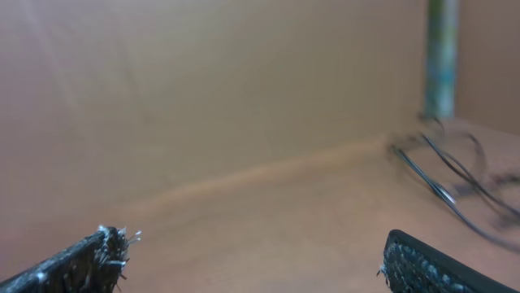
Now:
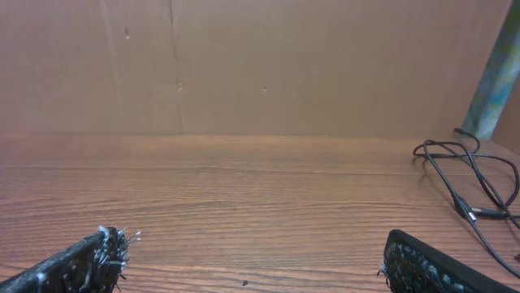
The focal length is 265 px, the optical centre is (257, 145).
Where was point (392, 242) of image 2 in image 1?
on the gripper
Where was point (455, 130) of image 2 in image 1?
[417, 115]
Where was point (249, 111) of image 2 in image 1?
[229, 149]
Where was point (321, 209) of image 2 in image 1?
[315, 228]
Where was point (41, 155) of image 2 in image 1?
[36, 246]
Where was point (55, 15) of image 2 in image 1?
[23, 108]
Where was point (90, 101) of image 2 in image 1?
[74, 178]
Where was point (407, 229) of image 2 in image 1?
[396, 226]
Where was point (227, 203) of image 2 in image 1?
[227, 246]
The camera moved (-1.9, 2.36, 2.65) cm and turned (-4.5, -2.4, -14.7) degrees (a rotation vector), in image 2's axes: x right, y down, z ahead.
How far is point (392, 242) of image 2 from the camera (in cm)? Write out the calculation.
Match in image 1: it moves with the camera, so can't triangulate
Estimated depth: about 9.0 cm
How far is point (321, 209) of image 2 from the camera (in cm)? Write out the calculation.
Match in image 1: (315, 228)
Lens distortion: small
With the camera's turn undone = (315, 228) rotated by (4.5, 2.4, 14.7) degrees = (305, 220)
Shift in x = 305 - 321 = -16 px
Pixels from centre = 305 - 257 = 48 px
Depth = (focal length * move right - pixels from centre * move ahead) / shift = (265 * (-1.9) - 48 * 2.65) / (-16) = (-503.5 - 127.2) / (-16) = -630.7 / (-16) = 39.4 cm
